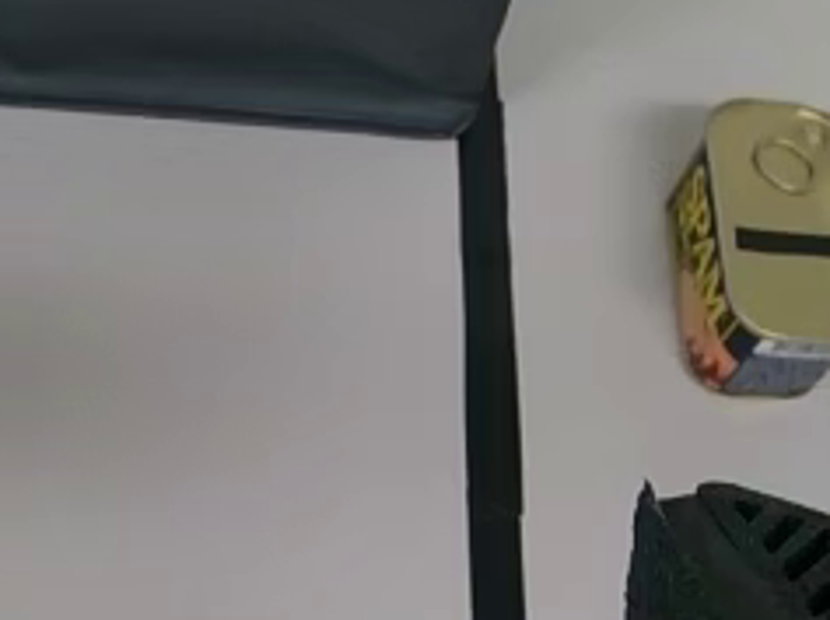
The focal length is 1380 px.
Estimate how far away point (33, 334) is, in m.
0.491
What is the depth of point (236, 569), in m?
0.459
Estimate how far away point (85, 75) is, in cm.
52.3
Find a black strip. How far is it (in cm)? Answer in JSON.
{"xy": [485, 215], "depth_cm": 52.7}
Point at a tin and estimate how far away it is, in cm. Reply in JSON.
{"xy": [782, 292], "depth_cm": 46.6}
